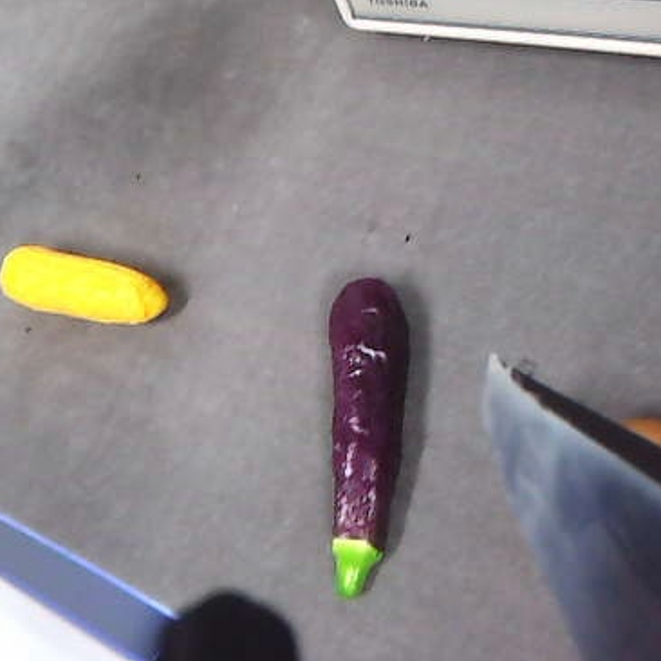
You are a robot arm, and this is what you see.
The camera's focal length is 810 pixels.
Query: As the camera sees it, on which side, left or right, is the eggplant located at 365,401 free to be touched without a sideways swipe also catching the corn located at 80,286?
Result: right
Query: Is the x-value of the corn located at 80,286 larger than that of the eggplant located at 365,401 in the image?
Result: no
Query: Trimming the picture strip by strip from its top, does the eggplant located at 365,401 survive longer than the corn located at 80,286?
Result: yes
